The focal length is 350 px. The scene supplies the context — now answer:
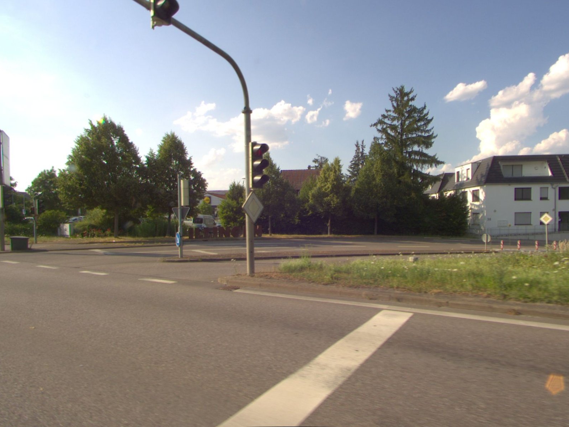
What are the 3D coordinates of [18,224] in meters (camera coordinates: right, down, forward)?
(-26.00, 1.02, 34.47)

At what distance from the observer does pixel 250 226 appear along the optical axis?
33.8 metres

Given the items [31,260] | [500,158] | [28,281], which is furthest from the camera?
[500,158]

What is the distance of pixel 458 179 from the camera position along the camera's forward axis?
5199 centimetres

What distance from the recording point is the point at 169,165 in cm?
3103

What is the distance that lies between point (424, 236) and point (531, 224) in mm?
14692

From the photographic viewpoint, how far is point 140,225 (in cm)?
3588

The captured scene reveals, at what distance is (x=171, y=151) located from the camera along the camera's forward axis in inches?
1237

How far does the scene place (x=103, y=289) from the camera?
26.7 ft

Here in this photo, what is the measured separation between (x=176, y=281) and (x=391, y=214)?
105 ft

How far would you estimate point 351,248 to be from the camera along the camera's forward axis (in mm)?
25841

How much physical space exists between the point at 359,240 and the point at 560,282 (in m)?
28.4

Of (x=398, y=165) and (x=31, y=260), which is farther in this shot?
(x=398, y=165)

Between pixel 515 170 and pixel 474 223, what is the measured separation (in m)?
8.09

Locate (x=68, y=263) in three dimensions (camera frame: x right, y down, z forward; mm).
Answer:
(-8249, 1855, 13397)

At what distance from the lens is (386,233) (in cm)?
4049

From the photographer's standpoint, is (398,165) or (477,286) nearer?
(477,286)

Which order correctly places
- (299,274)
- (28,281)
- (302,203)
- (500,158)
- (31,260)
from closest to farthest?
1. (299,274)
2. (28,281)
3. (31,260)
4. (302,203)
5. (500,158)

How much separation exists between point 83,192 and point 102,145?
3.94 m

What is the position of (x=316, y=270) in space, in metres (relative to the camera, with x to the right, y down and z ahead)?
(0.85, 1.43, 9.09)

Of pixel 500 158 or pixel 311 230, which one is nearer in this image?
pixel 311 230

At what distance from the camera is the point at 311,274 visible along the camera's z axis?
8402 millimetres

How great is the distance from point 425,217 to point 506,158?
13445 mm
